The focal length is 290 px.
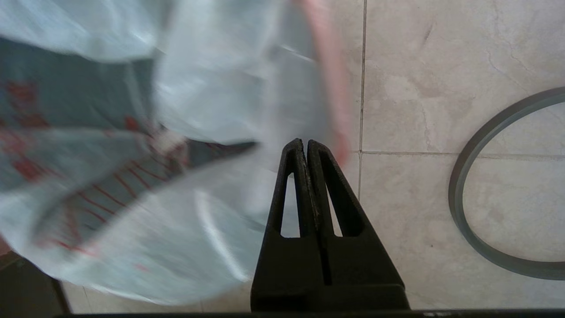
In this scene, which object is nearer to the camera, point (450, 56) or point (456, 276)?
point (450, 56)

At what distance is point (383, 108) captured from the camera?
37.7cm

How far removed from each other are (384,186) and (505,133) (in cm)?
16.0

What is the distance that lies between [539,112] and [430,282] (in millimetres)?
277

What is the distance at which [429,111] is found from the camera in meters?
0.363

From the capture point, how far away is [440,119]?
0.363 metres

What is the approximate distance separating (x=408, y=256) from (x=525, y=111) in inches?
9.69

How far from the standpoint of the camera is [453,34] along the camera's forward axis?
0.331 meters

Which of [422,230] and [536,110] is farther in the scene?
[422,230]

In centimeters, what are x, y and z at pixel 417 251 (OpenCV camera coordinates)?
(20.3, 13.7, 42.8)

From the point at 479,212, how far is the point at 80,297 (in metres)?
0.840

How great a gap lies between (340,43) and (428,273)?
36.2 cm

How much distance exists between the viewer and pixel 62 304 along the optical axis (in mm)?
689

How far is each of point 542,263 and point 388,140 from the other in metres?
0.268

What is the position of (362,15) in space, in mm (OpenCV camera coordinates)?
(97, -177, 349)

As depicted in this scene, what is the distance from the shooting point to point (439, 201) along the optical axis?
1.297 feet

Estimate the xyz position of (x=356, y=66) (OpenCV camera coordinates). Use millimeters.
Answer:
(95, -121, 368)

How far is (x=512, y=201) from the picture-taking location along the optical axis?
371 millimetres

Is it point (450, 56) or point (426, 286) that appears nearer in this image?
point (450, 56)

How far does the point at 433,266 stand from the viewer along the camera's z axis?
429 mm

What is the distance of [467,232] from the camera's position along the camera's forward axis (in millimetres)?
391
